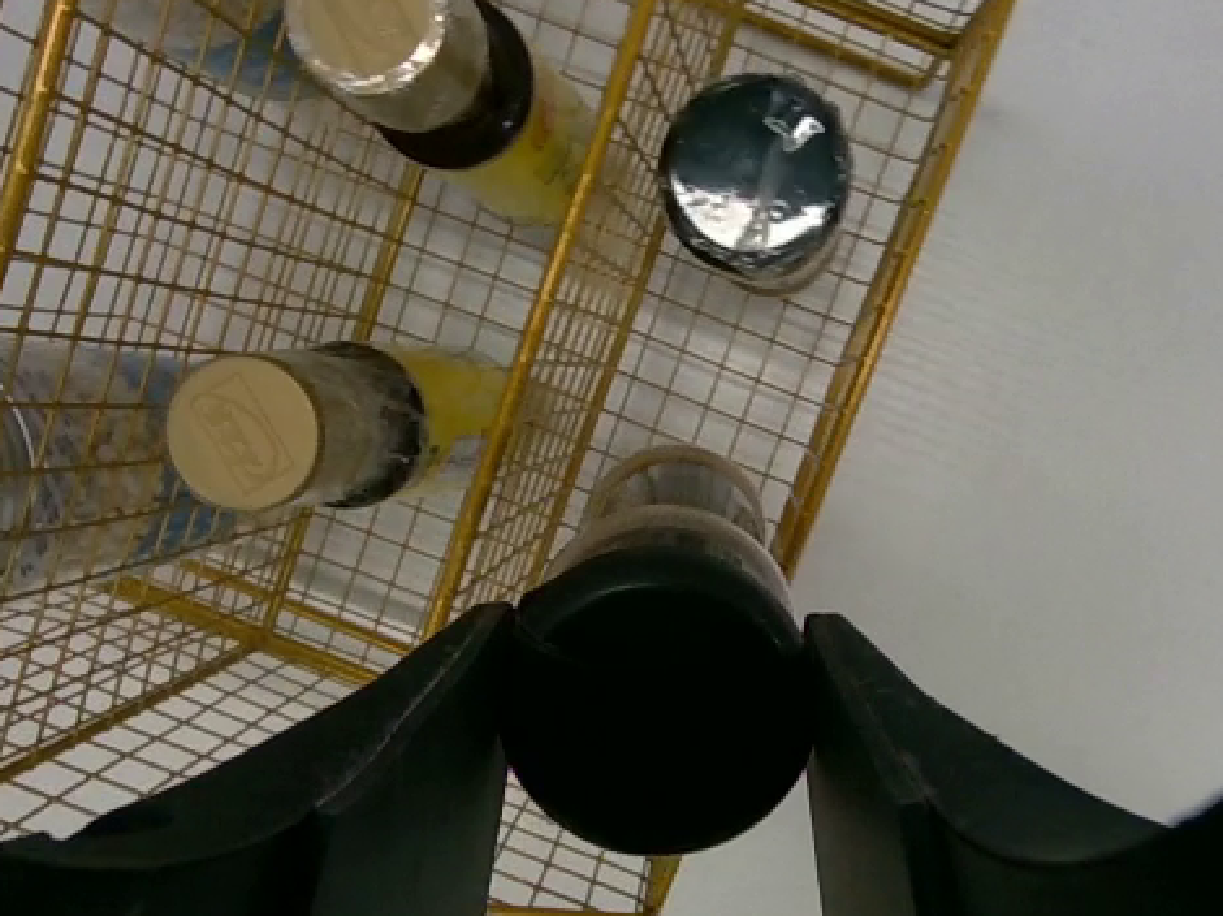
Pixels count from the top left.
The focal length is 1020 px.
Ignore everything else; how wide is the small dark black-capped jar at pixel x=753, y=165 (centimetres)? 4.0 centimetres.
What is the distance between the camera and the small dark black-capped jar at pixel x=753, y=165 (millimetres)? 210 millimetres.
